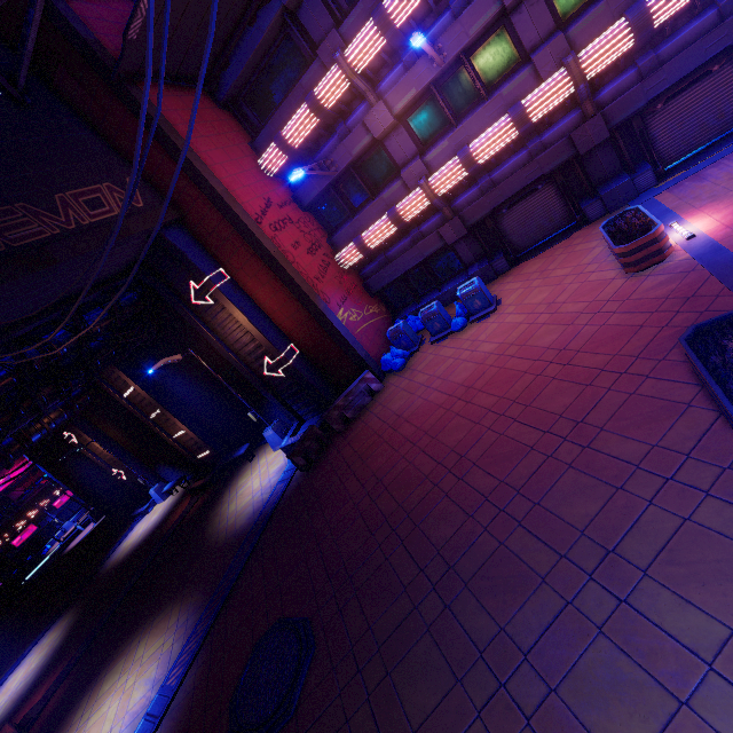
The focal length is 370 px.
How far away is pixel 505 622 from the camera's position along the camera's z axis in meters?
5.11

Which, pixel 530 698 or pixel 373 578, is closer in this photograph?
pixel 530 698

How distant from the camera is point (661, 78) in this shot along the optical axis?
410 inches

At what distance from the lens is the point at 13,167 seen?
31.8 ft

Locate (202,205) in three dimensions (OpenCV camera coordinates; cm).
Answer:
(-564, -552, 1258)

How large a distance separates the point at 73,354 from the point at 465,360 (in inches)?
541

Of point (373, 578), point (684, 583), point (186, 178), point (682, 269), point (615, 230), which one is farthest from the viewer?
point (186, 178)

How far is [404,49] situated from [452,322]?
9.02 meters

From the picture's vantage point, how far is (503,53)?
38.0ft

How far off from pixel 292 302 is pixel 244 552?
862 centimetres

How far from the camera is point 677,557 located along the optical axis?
441 centimetres

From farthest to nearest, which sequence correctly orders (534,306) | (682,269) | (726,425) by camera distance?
(534,306) > (682,269) > (726,425)

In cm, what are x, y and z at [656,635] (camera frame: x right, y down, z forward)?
(319, 295, 402)

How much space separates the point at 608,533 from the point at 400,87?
13835 mm

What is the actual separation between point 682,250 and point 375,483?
30.6ft

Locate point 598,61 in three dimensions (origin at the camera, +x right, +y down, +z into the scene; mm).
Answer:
(6452, -8491, 10195)

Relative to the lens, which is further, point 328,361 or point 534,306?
point 328,361

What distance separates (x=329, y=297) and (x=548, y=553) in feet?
37.3

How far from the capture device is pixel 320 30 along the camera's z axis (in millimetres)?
12297

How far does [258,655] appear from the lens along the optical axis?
7.63 metres

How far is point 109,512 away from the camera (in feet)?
106

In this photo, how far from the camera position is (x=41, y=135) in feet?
35.0

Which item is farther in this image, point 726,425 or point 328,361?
point 328,361
